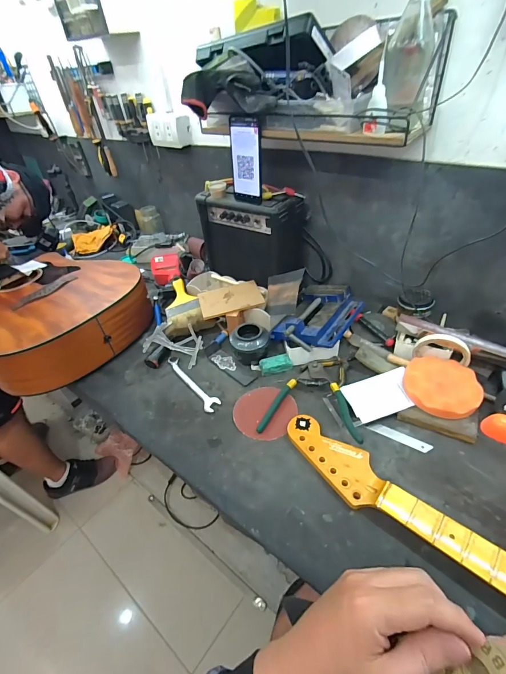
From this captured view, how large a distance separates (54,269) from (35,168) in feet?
3.772

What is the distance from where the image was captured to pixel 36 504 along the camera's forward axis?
1.182 meters

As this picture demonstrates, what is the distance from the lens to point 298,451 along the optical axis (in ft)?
1.810

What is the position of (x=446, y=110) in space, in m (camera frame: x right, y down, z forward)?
(0.318, -0.374, 0.551)

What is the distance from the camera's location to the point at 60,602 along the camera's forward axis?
1087mm

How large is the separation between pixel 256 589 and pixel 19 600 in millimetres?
771

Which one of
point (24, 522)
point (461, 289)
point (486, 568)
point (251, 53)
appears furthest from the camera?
point (24, 522)

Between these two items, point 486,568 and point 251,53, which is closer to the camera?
point 486,568

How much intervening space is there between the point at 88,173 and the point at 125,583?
150.6 centimetres

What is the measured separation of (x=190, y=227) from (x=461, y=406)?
3.084 feet

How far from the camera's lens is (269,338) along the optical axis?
2.390 ft

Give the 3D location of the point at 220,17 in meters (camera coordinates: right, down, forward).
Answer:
(-0.073, -0.725, 0.760)

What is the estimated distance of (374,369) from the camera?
668 millimetres

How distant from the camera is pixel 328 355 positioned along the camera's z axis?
2.306ft

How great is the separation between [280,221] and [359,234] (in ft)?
0.625

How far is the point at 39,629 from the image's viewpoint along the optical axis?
104.1 centimetres

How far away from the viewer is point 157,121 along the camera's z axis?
0.913m

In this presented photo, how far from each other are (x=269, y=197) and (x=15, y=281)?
72.2 centimetres

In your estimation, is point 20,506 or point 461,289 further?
point 20,506

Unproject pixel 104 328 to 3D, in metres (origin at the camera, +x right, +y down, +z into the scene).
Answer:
(-0.321, -0.019, 0.725)

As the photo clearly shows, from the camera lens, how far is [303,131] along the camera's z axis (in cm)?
61.1

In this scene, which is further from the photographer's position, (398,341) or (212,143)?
(212,143)

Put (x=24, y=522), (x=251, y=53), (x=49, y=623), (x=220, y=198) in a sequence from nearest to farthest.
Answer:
1. (x=251, y=53)
2. (x=220, y=198)
3. (x=49, y=623)
4. (x=24, y=522)
